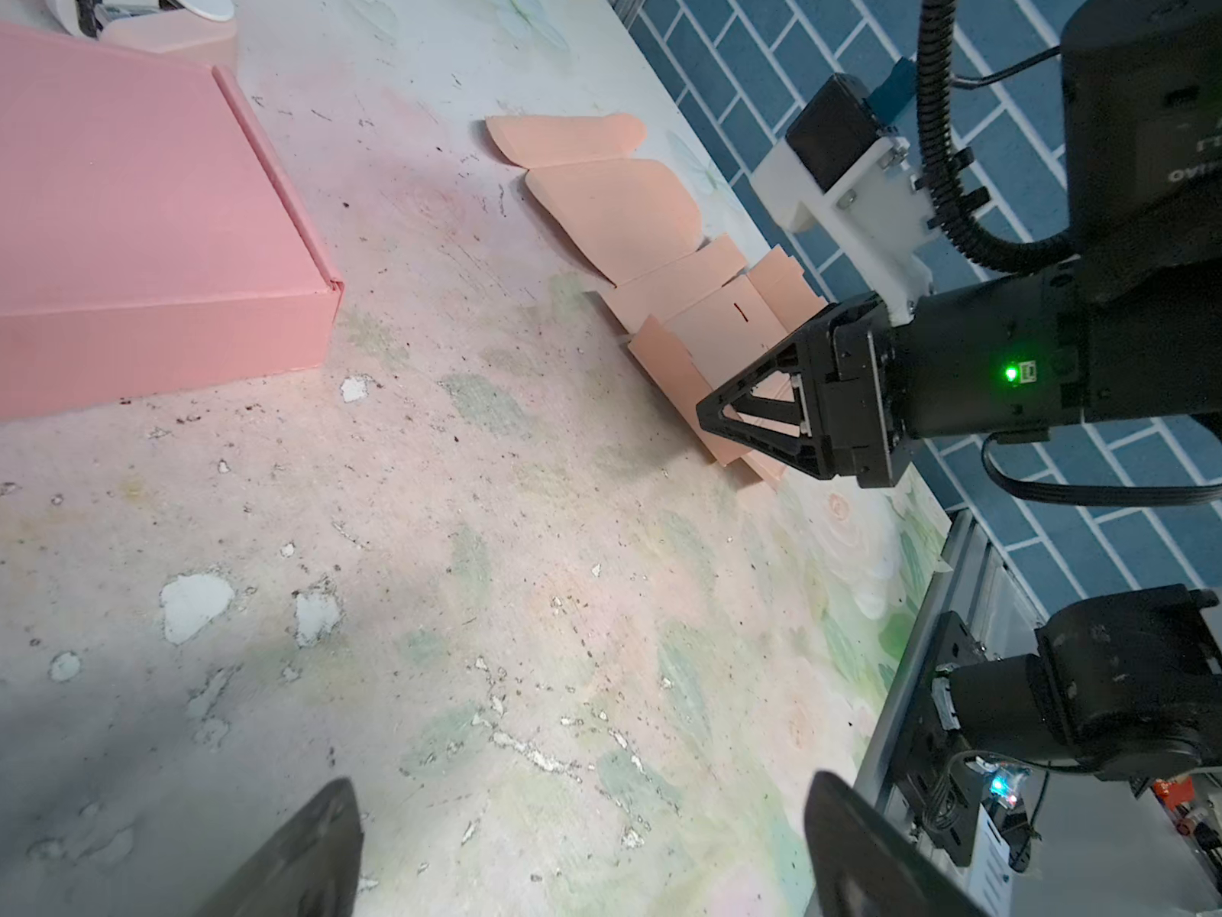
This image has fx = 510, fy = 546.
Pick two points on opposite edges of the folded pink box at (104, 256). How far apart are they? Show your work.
Physical span ≈ 11.8 cm
Edge pixels: (104, 45), (104, 402)
Span in pixels = 402 − 45 = 357 px
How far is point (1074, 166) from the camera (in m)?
0.149
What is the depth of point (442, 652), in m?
0.203
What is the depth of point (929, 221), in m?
0.202
